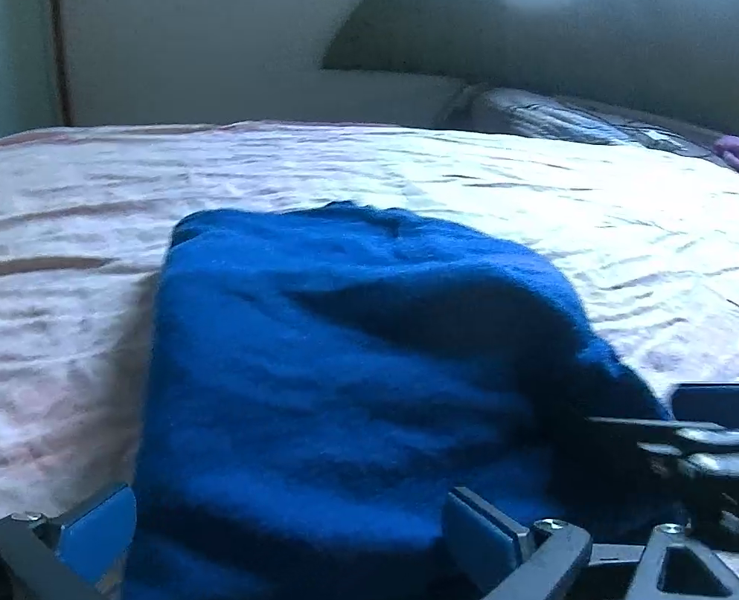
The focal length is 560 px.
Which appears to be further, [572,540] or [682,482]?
[682,482]

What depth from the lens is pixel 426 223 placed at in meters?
0.34

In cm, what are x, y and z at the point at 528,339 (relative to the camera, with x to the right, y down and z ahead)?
(6.2, 1.4, 20.9)

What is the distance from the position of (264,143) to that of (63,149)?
9.73 inches

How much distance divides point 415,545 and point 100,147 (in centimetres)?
60.4

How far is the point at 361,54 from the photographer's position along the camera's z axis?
141.2cm

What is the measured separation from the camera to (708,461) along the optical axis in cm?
12.4

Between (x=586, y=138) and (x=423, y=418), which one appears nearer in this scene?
(x=423, y=418)

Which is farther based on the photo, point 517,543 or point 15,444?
point 15,444

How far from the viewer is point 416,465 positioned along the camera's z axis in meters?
0.17

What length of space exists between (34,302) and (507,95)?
1235 mm

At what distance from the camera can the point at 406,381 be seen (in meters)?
0.20

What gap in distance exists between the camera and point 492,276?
22.2 centimetres

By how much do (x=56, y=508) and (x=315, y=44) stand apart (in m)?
1.44

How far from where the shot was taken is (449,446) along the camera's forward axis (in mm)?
179

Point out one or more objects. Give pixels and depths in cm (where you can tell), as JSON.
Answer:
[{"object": "dark headboard", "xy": [601, 34], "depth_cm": 140.1}, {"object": "dark blue knitted garment", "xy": [341, 369], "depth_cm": 20.0}, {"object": "dark pillow", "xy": [601, 124]}]

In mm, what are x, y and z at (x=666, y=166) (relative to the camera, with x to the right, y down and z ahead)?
(449, -208, 731)

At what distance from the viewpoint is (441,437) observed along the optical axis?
182mm
